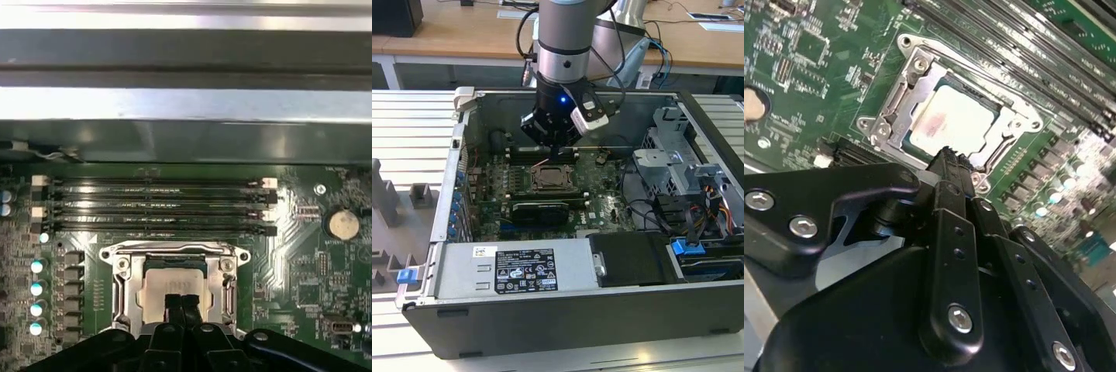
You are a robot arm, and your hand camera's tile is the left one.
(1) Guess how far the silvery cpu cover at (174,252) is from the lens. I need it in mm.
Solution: ~206 mm
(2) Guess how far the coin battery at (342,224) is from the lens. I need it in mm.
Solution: ~212 mm
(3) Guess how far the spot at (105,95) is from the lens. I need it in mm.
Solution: ~62 mm
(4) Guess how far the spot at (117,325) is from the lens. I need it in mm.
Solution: ~199 mm
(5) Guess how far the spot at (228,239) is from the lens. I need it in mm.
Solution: ~212 mm
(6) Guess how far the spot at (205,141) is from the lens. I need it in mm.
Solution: ~142 mm
